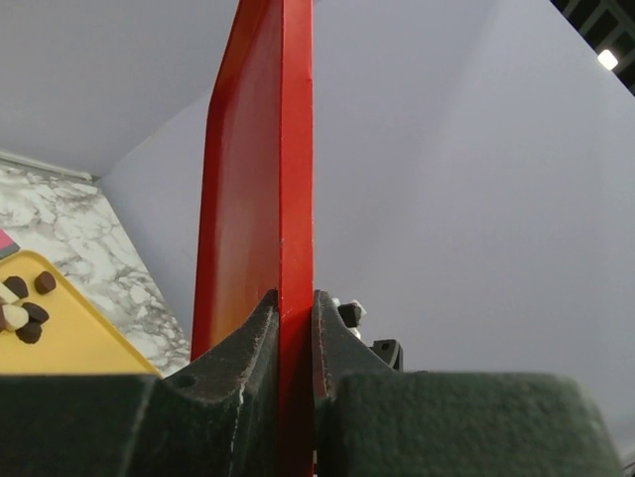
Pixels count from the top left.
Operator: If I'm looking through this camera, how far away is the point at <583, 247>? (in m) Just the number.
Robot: 0.747
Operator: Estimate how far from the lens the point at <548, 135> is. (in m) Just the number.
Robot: 0.770
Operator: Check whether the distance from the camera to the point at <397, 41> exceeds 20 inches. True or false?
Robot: true
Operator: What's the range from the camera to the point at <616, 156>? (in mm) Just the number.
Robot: 741
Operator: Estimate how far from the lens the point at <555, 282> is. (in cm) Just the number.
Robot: 75.5
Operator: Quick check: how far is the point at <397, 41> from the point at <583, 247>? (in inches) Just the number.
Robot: 20.4
